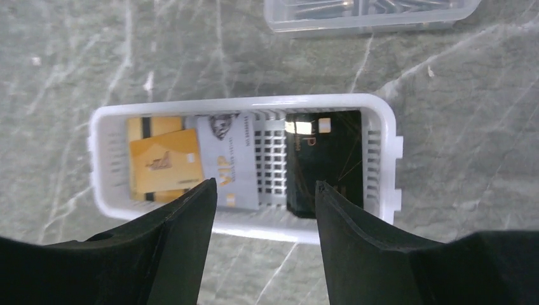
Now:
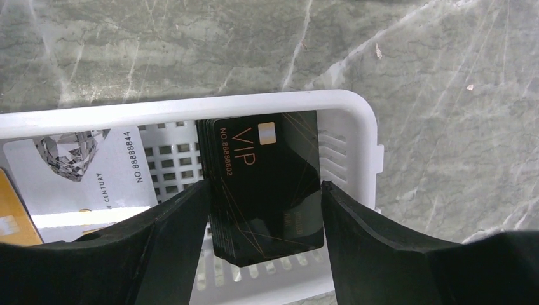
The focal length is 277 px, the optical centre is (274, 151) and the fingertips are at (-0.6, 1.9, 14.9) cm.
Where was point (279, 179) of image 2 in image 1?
[329, 156]
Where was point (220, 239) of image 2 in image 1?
[289, 197]
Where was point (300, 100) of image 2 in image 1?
[344, 99]
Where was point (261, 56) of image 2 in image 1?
[332, 78]
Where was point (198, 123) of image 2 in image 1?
[286, 117]
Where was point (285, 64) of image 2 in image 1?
[349, 83]
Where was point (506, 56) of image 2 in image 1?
out of view
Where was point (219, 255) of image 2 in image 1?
[288, 208]
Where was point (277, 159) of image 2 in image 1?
[330, 143]
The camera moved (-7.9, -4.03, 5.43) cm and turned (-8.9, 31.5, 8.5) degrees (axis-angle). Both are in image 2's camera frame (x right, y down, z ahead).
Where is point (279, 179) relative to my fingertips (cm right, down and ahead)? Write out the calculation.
Same point in image 1: (329, 156)
Lens distortion: small
Corrected for the turn = (329, 156) rotated by (8.9, -31.5, -8.5) degrees = (168, 114)
Disparity in x = 168 - 279 = -111 px
Pixels from centre = 168 - 274 = -106 px
Depth = (focal length × move right - pixels from centre × move ahead) / disparity = (277 × (-7.9) - (-106) × 5.43) / (-111) = (-2188.3 - (-575.58)) / (-111) = -1612.72 / (-111) = 14.5 cm
Right of the camera = (x - centre x) × depth / focal length = (279 - 274) × 14.5 / 277 = 0.3 cm
Down from the camera = (y - centre y) × depth / focal length = (179 - 151) × 14.5 / 277 = 1.5 cm
From the fingertips = (right, down, depth) - fingertips = (0.3, 1.5, 14.5) - (-0.6, 1.9, 14.9) = (0.9, -0.4, -0.4) cm
Would closing now pinch that exact spot? yes
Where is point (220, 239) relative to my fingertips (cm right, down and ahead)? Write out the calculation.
Same point in image 1: (289, 197)
Lens distortion: small
Corrected for the turn = (289, 197) rotated by (8.9, -31.5, -8.5) degrees = (130, 165)
Disparity in x = 130 - 220 = -90 px
Pixels from centre = 130 - 274 = -144 px
Depth = (focal length × move right - pixels from centre × move ahead) / disparity = (277 × (-7.9) - (-144) × 5.43) / (-90) = (-2188.3 - (-781.92)) / (-90) = -1406.38 / (-90) = 15.6 cm
Right of the camera = (x - centre x) × depth / focal length = (220 - 274) × 15.6 / 277 = -3.0 cm
Down from the camera = (y - centre y) × depth / focal length = (239 - 151) × 15.6 / 277 = 5.0 cm
From the fingertips = (right, down, depth) - fingertips = (-3.0, 5.0, 15.6) - (-0.6, 1.9, 14.9) = (-2.4, 3.1, 0.7) cm
Would closing now pinch that exact spot? no
